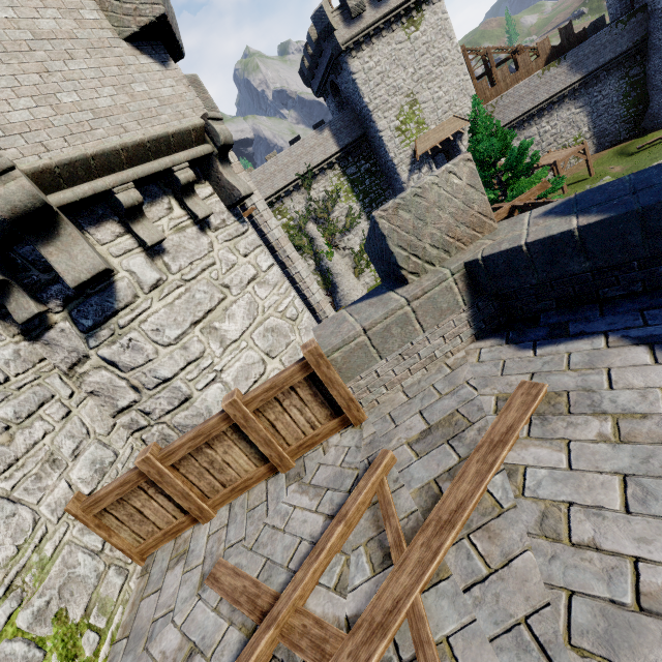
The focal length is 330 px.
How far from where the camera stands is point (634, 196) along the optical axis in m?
3.05

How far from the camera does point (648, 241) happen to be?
2.98m

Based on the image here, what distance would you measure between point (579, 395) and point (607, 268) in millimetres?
1518

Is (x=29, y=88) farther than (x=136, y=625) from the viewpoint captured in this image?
Yes

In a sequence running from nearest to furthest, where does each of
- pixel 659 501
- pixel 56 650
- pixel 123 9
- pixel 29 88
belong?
pixel 659 501 → pixel 56 650 → pixel 29 88 → pixel 123 9

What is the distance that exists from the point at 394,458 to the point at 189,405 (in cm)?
358

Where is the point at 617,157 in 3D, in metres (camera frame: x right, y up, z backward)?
(27.51, 16.67, -31.84)

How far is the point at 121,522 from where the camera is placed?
4090 mm

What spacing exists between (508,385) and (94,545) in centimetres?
497

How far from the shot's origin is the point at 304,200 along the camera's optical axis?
33.3 m

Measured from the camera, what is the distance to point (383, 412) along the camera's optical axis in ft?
13.5

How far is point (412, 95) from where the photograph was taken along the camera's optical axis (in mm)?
29547

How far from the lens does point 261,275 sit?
6613mm

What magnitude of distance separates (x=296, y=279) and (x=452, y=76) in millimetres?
32280

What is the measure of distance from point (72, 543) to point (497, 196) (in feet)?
62.7

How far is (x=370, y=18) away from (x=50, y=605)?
122 ft

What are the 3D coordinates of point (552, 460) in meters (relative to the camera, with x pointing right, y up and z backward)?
(1.72, -1.01, -2.57)

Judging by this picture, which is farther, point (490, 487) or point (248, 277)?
point (248, 277)

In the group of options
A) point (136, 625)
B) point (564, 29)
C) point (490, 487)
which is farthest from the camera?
point (564, 29)

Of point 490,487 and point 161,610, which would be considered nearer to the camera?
point 490,487

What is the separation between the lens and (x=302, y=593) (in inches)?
106

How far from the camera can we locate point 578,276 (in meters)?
3.62

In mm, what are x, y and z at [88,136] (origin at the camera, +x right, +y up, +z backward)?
(-3169, 2547, -4324)
